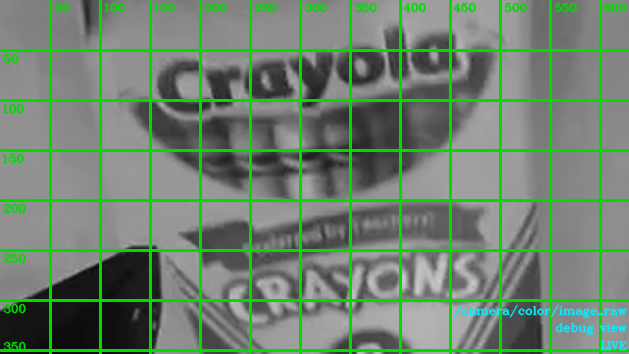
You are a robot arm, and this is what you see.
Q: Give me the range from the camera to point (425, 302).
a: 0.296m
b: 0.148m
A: b: 0.148m
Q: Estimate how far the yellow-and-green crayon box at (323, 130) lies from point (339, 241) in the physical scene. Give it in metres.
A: 0.024m
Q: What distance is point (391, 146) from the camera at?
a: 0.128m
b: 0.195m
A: a: 0.128m
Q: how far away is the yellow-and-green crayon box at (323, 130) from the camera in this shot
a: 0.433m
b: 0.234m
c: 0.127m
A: c: 0.127m
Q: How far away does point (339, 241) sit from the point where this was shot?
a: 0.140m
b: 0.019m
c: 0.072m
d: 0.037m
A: a: 0.140m
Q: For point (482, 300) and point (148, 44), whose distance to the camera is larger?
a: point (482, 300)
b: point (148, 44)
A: a: point (482, 300)
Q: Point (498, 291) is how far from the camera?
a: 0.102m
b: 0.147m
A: b: 0.147m
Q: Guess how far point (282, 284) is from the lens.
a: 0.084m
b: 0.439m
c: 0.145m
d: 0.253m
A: c: 0.145m
